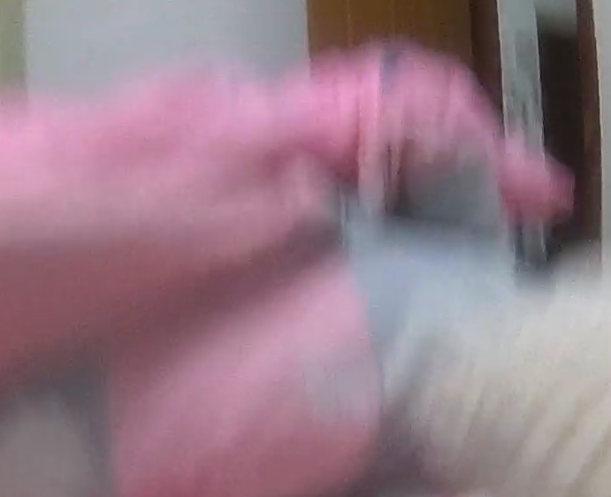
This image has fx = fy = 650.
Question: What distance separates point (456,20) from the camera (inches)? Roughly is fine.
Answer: Roughly 91 in.

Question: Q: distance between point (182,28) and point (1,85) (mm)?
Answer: Roughly 702 mm.

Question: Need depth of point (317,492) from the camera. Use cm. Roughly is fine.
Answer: Roughly 46 cm.

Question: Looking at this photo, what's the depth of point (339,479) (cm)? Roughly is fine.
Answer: Roughly 47 cm.

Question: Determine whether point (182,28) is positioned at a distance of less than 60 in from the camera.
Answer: No.

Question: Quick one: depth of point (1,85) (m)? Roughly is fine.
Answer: Roughly 1.82 m.

